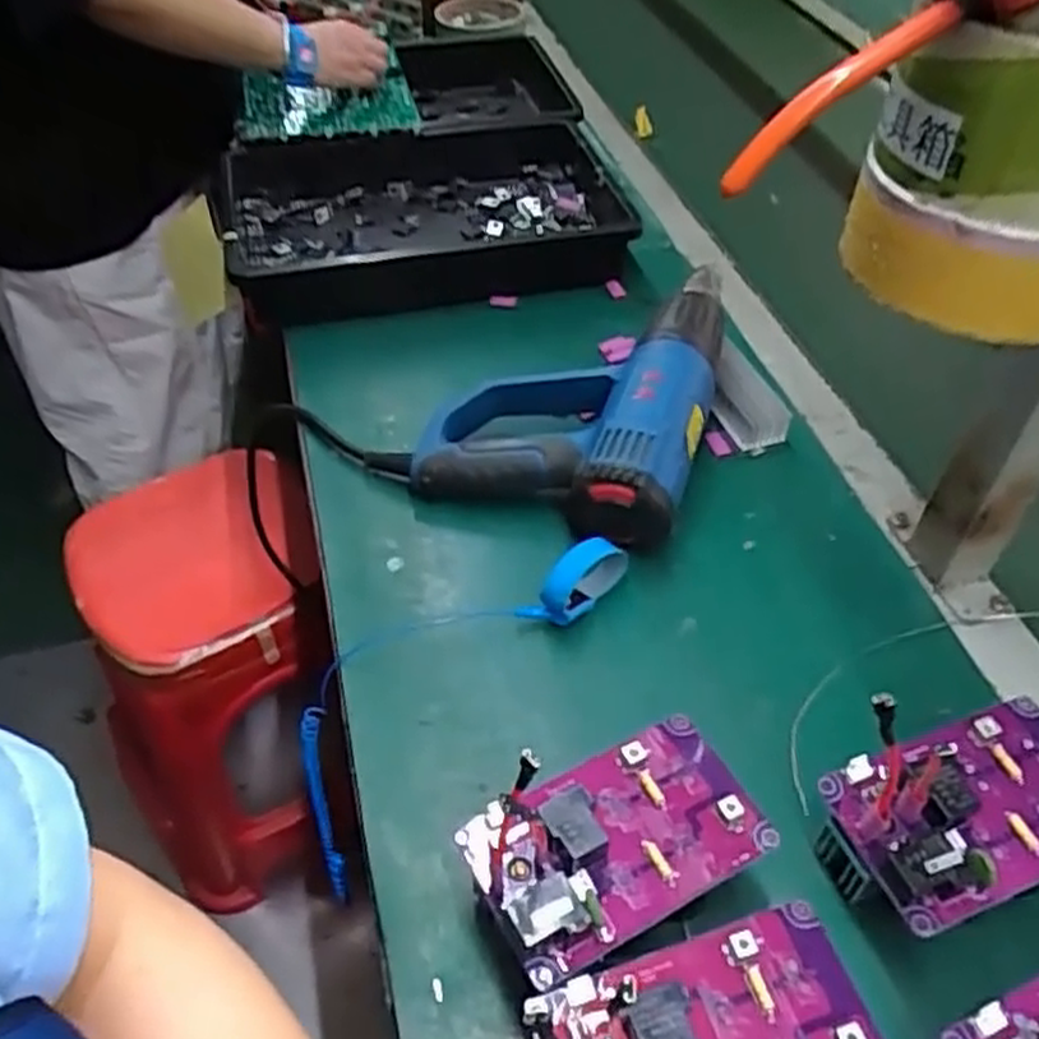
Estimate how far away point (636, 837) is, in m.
0.436
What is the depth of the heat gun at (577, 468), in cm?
71.4
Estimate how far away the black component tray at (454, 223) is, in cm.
86.7
